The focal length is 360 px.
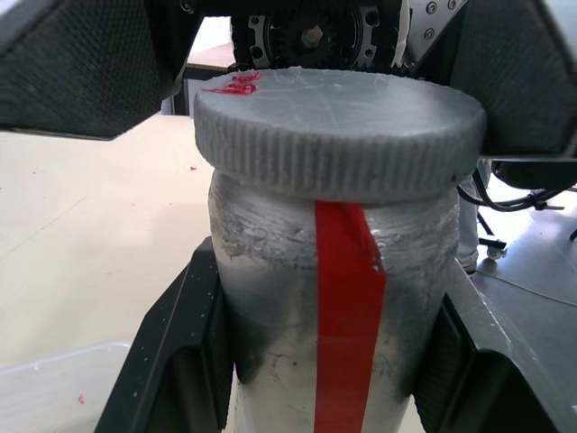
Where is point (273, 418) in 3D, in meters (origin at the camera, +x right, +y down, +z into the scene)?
(-0.003, 0.041, 0.072)

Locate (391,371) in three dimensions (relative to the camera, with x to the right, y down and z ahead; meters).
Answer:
(0.019, 0.028, 0.064)

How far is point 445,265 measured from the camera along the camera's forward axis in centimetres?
6.1

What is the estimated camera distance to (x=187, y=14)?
0.096m

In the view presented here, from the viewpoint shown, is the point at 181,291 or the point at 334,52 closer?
the point at 181,291

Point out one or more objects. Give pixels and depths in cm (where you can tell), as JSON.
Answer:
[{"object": "jar", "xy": [343, 307], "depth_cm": 5.7}, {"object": "clear box", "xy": [55, 389]}]

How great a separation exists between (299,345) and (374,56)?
0.342 feet

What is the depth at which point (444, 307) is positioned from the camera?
0.212ft

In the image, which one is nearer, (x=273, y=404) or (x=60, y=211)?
(x=273, y=404)

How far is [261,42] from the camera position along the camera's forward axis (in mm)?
122

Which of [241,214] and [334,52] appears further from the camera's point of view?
[334,52]

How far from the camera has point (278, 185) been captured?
0.053m

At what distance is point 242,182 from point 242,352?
0.115 feet

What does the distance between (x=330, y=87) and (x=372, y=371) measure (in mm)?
53

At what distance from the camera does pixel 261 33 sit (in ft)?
0.396

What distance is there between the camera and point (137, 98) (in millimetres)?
76

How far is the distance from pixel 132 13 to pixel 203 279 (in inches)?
2.10

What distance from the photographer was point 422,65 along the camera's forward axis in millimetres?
108
